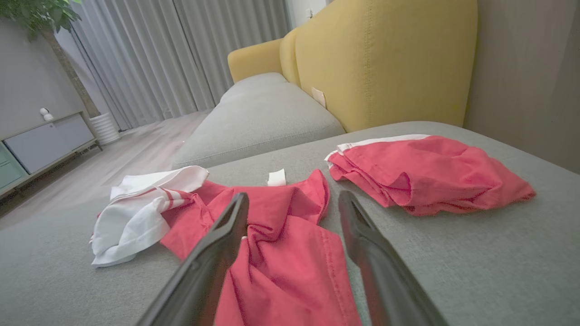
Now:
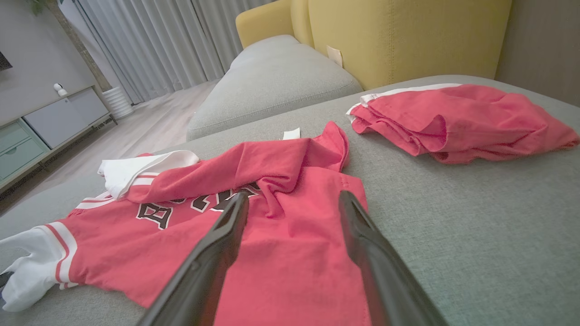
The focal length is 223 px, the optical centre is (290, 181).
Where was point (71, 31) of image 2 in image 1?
[64, 59]
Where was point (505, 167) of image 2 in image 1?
[468, 219]
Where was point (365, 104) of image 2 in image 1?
[341, 152]
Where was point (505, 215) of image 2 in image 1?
[468, 270]
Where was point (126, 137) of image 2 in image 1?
[110, 164]
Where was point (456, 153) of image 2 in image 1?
[422, 207]
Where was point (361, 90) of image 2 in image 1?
[342, 131]
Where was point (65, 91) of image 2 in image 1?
[51, 116]
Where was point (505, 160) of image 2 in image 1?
[468, 212]
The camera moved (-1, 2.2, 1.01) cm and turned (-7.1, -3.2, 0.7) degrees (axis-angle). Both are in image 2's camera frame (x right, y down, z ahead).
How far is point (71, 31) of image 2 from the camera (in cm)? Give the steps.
Match in image 1: (64, 59)
Lens distortion: too large to triangulate
Depth ≈ 244.0 cm
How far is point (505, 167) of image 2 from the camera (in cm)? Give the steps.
Match in image 1: (468, 219)
Lens distortion: too large to triangulate
Depth ≈ 19.5 cm
